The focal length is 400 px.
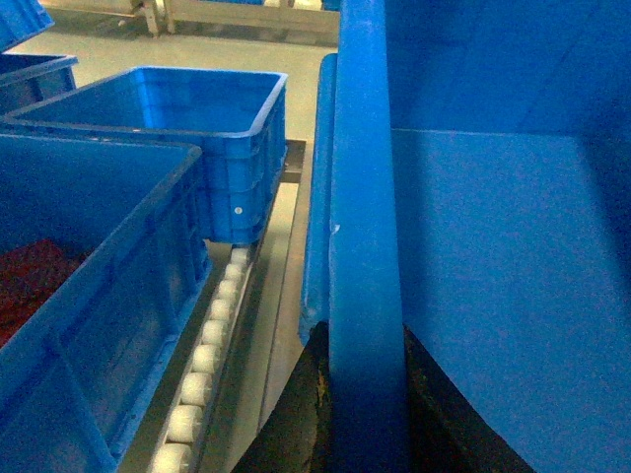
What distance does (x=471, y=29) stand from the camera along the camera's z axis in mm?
276

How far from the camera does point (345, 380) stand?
73 mm

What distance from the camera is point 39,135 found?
0.453m

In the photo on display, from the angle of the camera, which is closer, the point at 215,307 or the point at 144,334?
the point at 144,334

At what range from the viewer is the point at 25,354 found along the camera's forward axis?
0.200 meters

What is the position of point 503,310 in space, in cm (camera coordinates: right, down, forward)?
(11.4, 4.3, 25.3)

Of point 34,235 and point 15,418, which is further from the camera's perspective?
point 34,235

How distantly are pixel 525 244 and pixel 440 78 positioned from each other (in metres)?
0.136

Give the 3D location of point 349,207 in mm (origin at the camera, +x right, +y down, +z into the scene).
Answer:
(6, -9, 94)

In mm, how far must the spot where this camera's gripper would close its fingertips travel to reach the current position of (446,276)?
177

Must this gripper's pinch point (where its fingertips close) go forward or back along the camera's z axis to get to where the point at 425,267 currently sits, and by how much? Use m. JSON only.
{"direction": "forward", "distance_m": 0.164}

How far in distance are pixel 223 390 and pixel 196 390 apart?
56 millimetres

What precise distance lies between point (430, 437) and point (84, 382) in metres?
0.263

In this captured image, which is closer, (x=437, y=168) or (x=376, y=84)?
(x=376, y=84)

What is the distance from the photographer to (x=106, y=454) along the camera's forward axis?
286 millimetres

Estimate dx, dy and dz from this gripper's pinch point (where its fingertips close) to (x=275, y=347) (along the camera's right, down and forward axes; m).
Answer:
(-0.059, 0.084, 0.310)

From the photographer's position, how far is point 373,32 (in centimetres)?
13.5

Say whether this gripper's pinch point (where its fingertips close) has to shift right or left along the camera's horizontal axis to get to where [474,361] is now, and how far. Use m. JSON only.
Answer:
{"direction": "right", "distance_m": 0.081}

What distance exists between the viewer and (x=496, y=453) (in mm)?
61

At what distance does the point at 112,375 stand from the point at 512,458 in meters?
0.310

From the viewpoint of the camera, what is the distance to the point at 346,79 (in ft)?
0.390

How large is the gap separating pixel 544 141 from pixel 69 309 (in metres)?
0.357

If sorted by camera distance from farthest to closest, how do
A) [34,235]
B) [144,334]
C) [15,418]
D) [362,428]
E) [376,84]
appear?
[34,235]
[144,334]
[15,418]
[376,84]
[362,428]

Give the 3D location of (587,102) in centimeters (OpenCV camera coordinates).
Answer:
(20.4, -11.0, 30.6)

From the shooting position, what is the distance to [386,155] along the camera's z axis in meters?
0.103

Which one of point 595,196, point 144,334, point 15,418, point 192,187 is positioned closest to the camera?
point 15,418

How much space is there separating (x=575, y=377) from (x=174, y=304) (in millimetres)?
352
